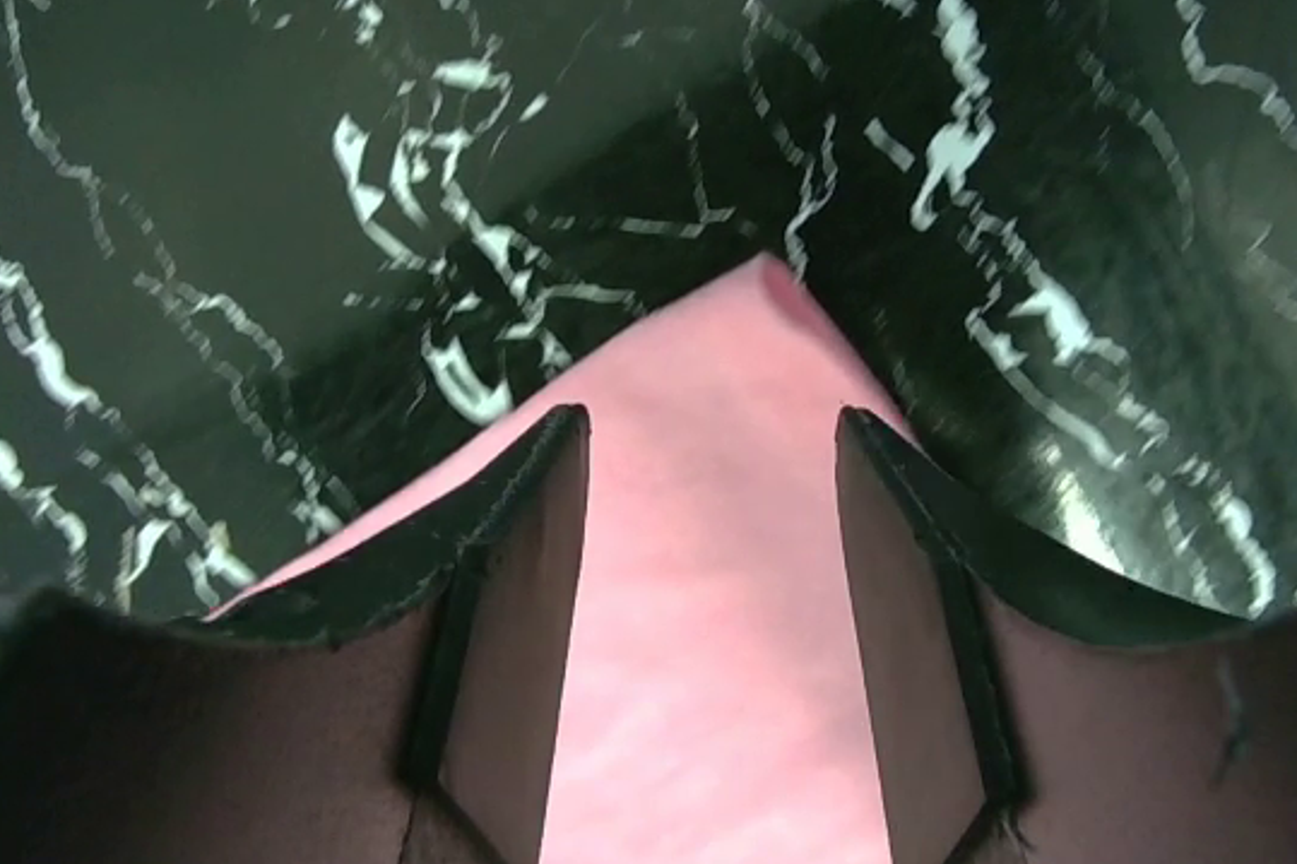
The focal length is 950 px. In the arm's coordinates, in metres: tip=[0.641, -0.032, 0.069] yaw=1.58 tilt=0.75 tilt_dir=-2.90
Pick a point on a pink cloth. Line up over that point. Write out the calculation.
Pink cloth: pixel (713, 754)
Spot straight below the gripper: (761, 367)
Offset right in the image ≈ -0.012 m
Offset up in the image ≈ -0.094 m
Image right, in the arm's axes = (cos(yaw), sin(yaw)) = (cos(1.58), sin(1.58)) = (-0.009, 1.000)
Image up, in the arm's axes = (-sin(yaw), cos(yaw)) = (-1.000, -0.009)
Move = offset right · image right + offset up · image up = -0.012 · (-0.009, 1.000) + (-0.094) · (-1.000, -0.009) = (0.094, -0.011) m
Goal = tip + move = (0.641, -0.032) + (0.094, -0.011) = (0.735, -0.043) m
Distance to move = √(0.094² + (-0.011)²) = 0.095 m
Already lined up (within 0.02 m)? 0.095 ≥ 0.02, so no
